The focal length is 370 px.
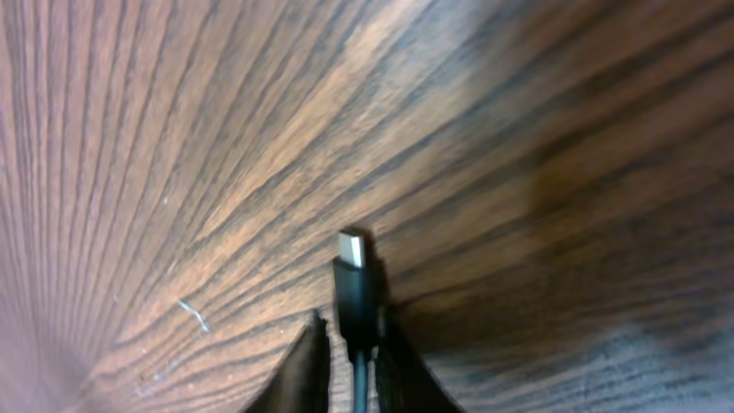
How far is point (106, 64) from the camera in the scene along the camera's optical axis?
11.1 centimetres

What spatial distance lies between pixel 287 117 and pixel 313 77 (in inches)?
0.48

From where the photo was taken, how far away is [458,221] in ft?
0.24

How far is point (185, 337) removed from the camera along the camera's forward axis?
6.27 inches

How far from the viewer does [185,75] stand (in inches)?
3.77

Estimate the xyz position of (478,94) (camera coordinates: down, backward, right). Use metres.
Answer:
(-0.019, -0.063, 0.020)

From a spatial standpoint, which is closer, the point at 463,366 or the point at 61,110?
the point at 463,366

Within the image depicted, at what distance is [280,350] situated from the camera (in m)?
0.13

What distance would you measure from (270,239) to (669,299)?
3.50 inches

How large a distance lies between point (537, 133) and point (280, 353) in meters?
0.11

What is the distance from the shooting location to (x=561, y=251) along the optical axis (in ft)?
0.22

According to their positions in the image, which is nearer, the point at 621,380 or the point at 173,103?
the point at 621,380

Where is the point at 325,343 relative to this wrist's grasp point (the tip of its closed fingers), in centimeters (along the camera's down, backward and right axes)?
(-0.4, 1.3, -0.8)

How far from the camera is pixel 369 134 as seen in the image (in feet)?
0.25

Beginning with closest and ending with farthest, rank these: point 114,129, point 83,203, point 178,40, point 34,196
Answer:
point 178,40
point 114,129
point 83,203
point 34,196

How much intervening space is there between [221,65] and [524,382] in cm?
10.1

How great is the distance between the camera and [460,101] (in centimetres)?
6.5

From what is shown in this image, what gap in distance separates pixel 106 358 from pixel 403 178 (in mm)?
249

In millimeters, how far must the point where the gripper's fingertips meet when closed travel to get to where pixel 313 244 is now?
28

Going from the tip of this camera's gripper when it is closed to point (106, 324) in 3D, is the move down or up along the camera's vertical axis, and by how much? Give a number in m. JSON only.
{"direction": "down", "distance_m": 0.031}

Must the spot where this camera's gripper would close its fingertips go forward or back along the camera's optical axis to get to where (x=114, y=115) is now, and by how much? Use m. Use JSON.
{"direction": "forward", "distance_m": 0.024}

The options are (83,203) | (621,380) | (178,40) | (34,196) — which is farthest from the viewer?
(34,196)

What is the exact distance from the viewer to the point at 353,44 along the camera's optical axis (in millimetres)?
70

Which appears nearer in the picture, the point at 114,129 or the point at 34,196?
the point at 114,129

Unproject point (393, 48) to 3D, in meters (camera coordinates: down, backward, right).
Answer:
(-0.028, -0.067, 0.005)

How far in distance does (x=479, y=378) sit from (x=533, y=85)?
67 millimetres

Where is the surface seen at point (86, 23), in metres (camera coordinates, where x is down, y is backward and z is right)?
(-0.053, -0.108, -0.081)
